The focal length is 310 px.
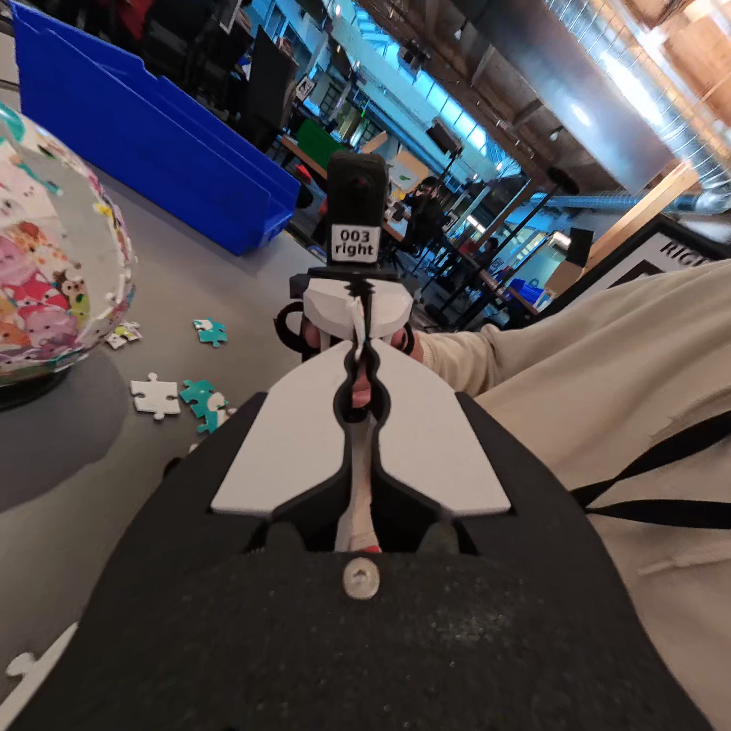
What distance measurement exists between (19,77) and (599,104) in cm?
462.9

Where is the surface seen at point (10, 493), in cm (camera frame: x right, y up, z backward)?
(-16.5, -6.0, -14.2)

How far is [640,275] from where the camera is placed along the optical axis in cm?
55.8

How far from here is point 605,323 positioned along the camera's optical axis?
1.101ft

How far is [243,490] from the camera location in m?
0.066

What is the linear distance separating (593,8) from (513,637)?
4.140 metres

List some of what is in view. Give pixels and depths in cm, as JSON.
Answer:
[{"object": "partly built puzzle ball", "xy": [47, 276], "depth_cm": 12.0}, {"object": "blue bin", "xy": [150, 130], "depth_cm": 34.7}]

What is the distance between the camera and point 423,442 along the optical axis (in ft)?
0.255

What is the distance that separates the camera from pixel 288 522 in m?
0.063

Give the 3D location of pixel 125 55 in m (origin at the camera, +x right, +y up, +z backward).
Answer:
(-0.338, 0.436, -0.431)

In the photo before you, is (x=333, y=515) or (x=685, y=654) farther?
(x=685, y=654)

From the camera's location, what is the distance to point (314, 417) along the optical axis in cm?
8.6

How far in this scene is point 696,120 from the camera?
2.684 m

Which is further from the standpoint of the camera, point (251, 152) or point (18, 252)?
point (251, 152)

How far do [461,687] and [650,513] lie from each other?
254mm

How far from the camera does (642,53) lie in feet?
8.347

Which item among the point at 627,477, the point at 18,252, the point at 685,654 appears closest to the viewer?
the point at 18,252

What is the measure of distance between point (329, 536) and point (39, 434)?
0.182 metres
